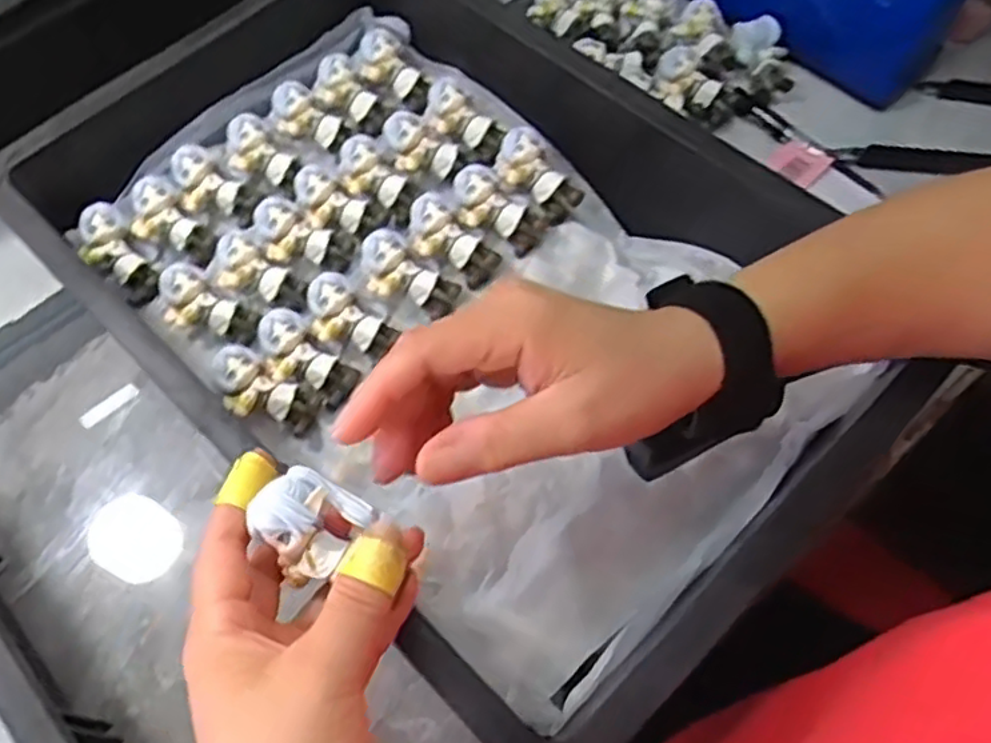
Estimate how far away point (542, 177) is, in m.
0.47
